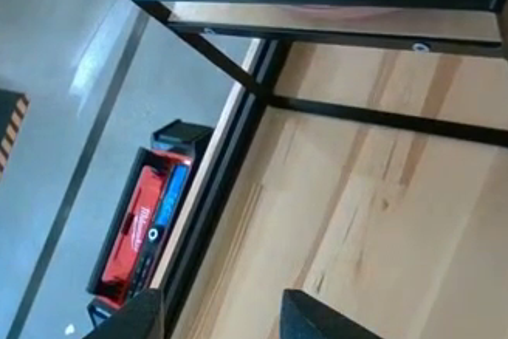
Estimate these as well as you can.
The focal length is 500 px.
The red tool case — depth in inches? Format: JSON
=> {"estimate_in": 44.6}
